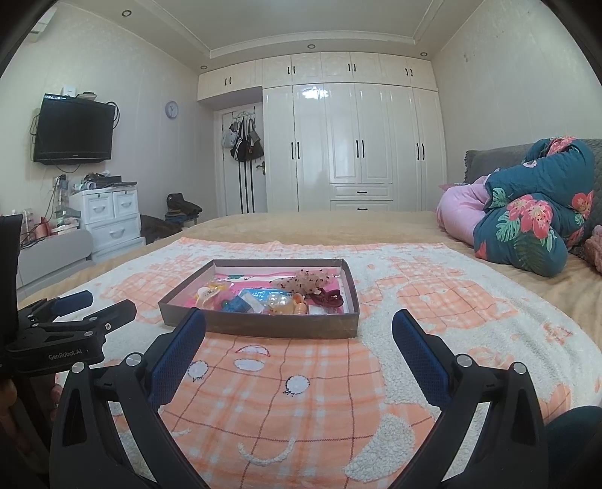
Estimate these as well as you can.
sensor-to-spot at pixel column 212, row 122 distance:
10.3 ft
closest to lens, the spot at pixel column 391, row 359 or the spot at pixel column 112, row 220:
the spot at pixel column 391, row 359
sensor-to-spot at pixel column 211, row 384 distance:
0.6 ft
